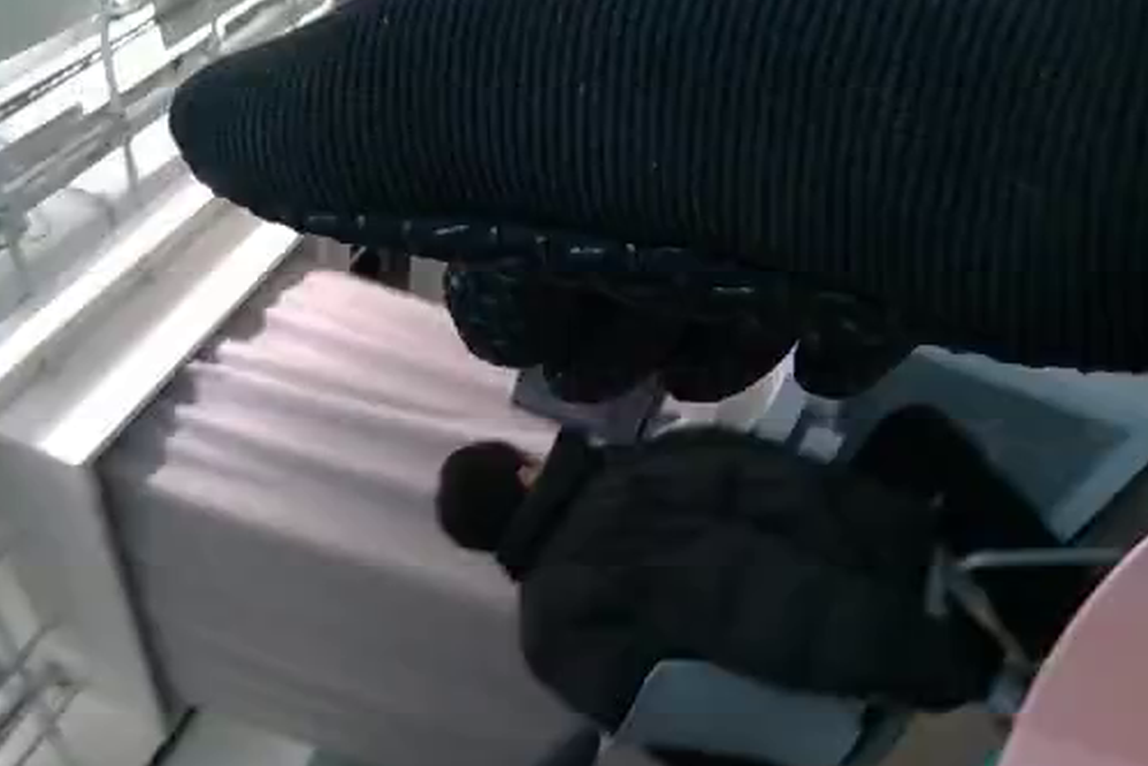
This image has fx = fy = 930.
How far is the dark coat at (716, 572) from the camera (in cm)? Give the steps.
Physical size ≈ 55.3 cm
Edges: (520, 585), (929, 559)
Apparent size = √((929 − 520)² + (585 − 559)²) = 410 px
Distance from the camera = focal length × physical size / apparent size = 930 × 55.3 / 410 = 125.4 cm
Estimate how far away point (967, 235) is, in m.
0.064
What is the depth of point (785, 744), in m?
1.209
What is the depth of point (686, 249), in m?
0.071
